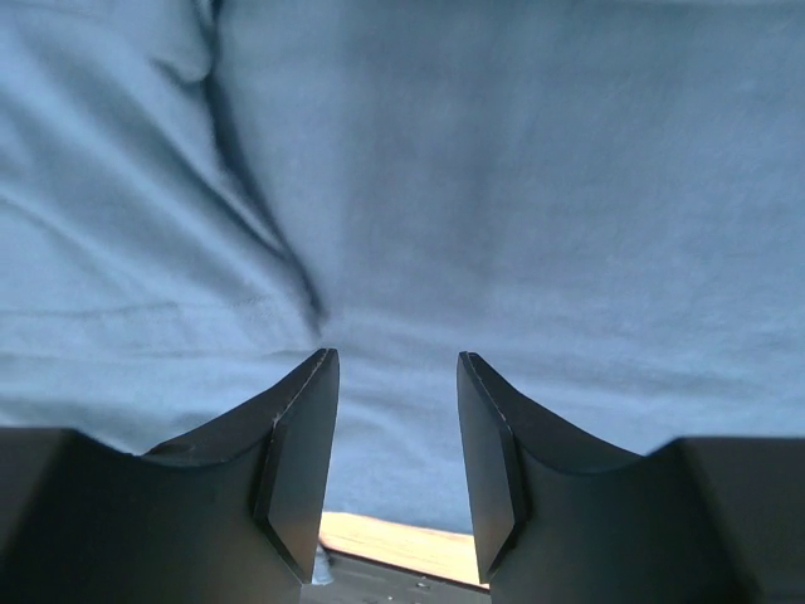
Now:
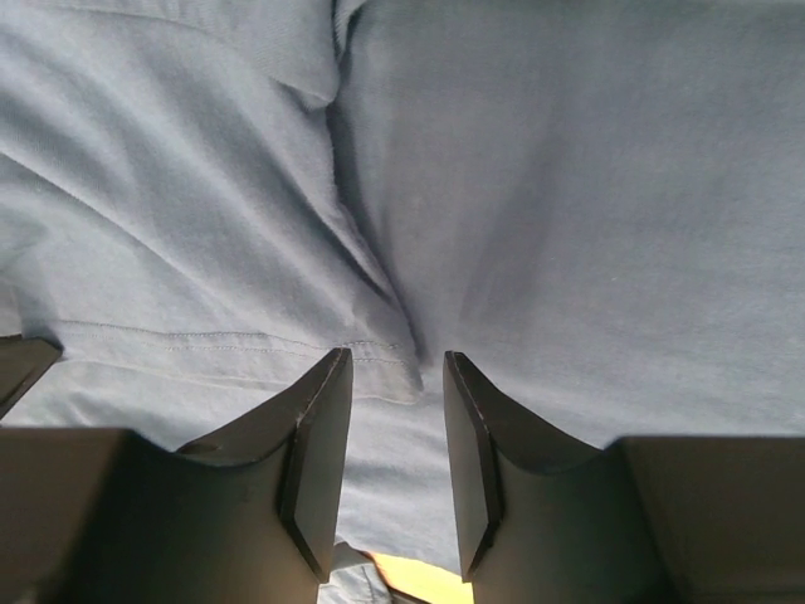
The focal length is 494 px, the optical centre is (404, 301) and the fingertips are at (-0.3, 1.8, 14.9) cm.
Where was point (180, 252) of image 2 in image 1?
[82, 227]
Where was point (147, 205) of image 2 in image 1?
[46, 183]
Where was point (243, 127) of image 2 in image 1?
[130, 104]
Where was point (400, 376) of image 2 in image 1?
[298, 324]
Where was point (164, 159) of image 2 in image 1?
[57, 137]
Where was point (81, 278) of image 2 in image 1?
out of view
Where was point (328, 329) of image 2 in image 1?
[230, 288]
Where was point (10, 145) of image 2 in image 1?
out of view
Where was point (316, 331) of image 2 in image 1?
[219, 291]
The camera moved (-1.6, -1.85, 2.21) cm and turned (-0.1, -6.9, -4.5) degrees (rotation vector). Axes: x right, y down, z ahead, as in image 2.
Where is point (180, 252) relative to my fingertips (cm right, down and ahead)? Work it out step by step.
In image 1: (82, 227)
Lens distortion: small
Corrected for the turn = (82, 227) rotated by (0.1, 6.9, 4.5) degrees = (167, 210)
Disparity in y = 210 - 252 = -42 px
Pixels from centre = 210 - 301 = -91 px
Depth = (focal length · move down - pixels from centre · move ahead) / disparity = (494 · (-1.85) - (-91) · 2.21) / (-42) = (-913.9 - (-201.11)) / (-42) = -712.79 / (-42) = 17.0 cm
Right of the camera = (x - centre x) · depth / focal length = (180 - 404) · 17.0 / 494 = -7.7 cm
Down from the camera = (y - centre y) · depth / focal length = (252 - 301) · 17.0 / 494 = -1.7 cm
From the fingertips = (right, down, depth) - fingertips = (-7.7, -1.7, 17.0) - (-0.3, 1.8, 14.9) = (-7.4, -3.5, 2.1) cm
Between the fingers? no
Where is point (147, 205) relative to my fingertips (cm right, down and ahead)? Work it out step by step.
In image 1: (46, 183)
Lens distortion: small
Corrected for the turn = (46, 183) rotated by (0.1, 6.9, 4.5) degrees = (139, 167)
Disparity in y = 167 - 205 = -38 px
Pixels from centre = 167 - 301 = -134 px
Depth = (focal length · move down - pixels from centre · move ahead) / disparity = (494 · (-1.85) - (-134) · 2.21) / (-38) = (-913.9 - (-296.14)) / (-38) = -617.76 / (-38) = 16.3 cm
Right of the camera = (x - centre x) · depth / focal length = (147 - 404) · 16.3 / 494 = -8.5 cm
Down from the camera = (y - centre y) · depth / focal length = (205 - 301) · 16.3 / 494 = -3.2 cm
From the fingertips = (right, down, depth) - fingertips = (-8.5, -3.2, 16.3) - (-0.3, 1.8, 14.9) = (-8.2, -5.0, 1.4) cm
Between the fingers? no
